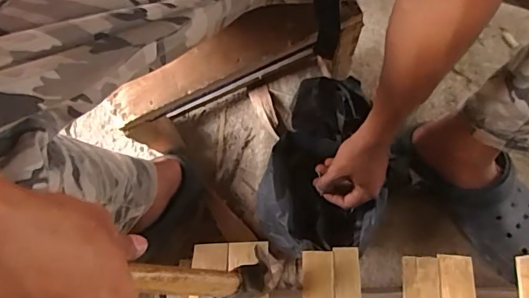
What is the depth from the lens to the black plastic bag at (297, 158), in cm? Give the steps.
Edges: (321, 77), (321, 250)
True size across the view ≈ 24.7 cm
Apparent size = 250 - 77 = 173 px
Focal length ≈ 470 px
Depth = focal length * true size / apparent size = 470 * 24.7 / 173 = 67.1 cm
